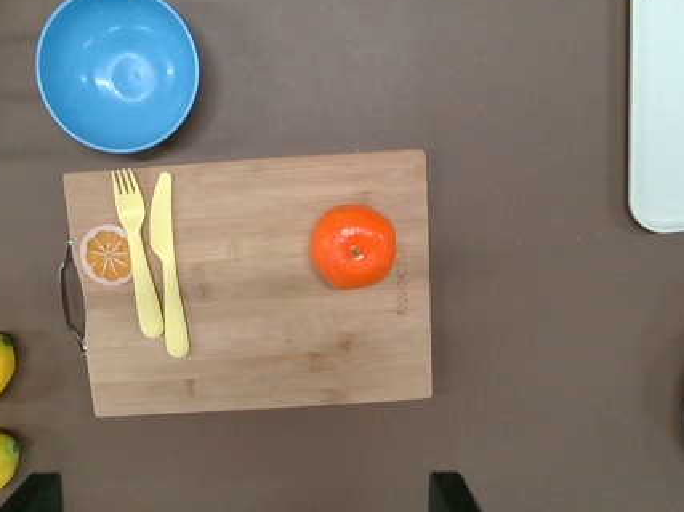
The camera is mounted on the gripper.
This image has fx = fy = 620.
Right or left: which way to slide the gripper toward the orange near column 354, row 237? Right.
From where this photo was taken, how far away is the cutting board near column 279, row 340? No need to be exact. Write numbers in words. Twenty-three inches.
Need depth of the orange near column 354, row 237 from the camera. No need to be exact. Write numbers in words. Twenty inches.
